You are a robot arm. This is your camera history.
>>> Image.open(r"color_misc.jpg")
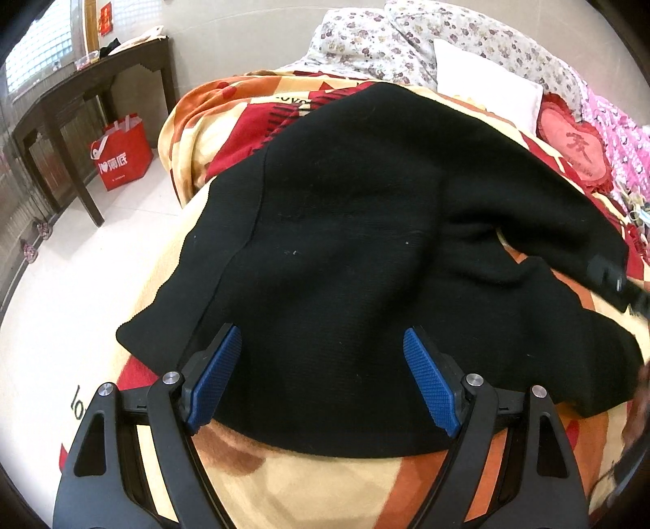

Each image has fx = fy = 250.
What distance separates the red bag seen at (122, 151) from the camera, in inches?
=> about 37.1 inches
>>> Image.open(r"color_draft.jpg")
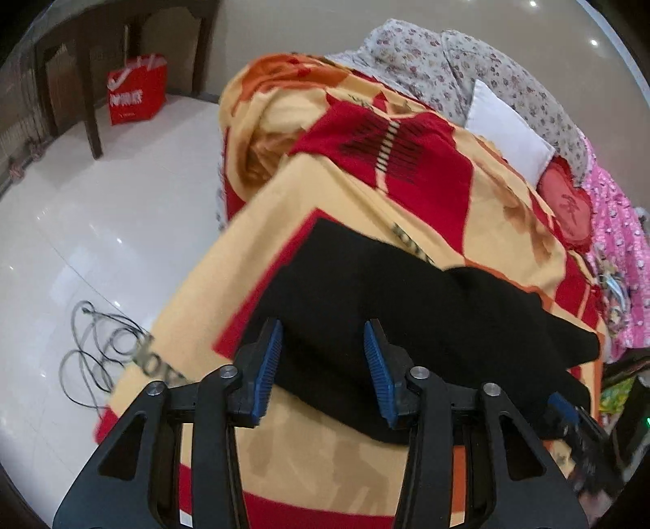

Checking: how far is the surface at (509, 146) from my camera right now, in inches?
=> about 22.8 inches
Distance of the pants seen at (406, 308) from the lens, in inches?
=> about 6.3 inches
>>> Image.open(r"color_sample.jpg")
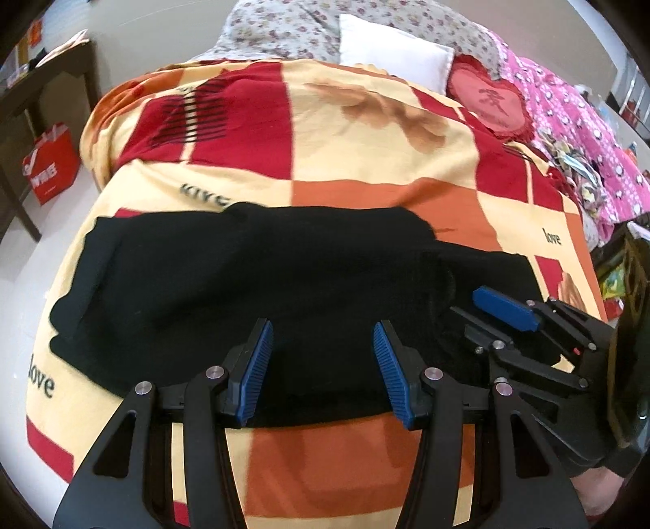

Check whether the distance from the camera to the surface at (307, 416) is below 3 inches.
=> no
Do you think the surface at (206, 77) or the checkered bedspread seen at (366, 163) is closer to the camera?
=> the checkered bedspread seen at (366, 163)
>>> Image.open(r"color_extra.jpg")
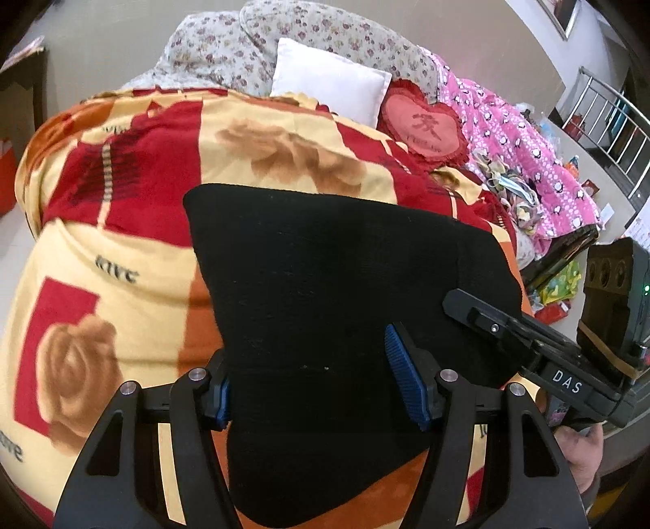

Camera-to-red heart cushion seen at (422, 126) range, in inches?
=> about 29.9 inches
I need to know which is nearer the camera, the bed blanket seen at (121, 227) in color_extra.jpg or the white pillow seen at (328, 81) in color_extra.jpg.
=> the bed blanket
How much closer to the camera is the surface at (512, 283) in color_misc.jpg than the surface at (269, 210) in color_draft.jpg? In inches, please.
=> 2.6 inches
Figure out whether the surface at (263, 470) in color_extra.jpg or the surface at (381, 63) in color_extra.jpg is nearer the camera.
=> the surface at (263, 470) in color_extra.jpg
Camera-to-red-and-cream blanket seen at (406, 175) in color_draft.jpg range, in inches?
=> about 11.7 inches
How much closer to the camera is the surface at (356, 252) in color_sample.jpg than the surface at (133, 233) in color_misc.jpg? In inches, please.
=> 28.5 inches
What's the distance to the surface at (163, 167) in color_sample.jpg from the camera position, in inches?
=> about 8.8 inches
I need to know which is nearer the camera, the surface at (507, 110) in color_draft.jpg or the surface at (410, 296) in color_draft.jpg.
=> the surface at (410, 296) in color_draft.jpg
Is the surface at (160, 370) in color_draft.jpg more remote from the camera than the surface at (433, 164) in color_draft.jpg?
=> no
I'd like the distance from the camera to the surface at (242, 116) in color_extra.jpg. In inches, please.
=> about 13.1 inches
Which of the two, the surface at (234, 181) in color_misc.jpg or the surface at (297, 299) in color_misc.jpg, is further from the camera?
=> the surface at (234, 181) in color_misc.jpg
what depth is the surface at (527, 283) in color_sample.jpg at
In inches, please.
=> about 7.4 inches
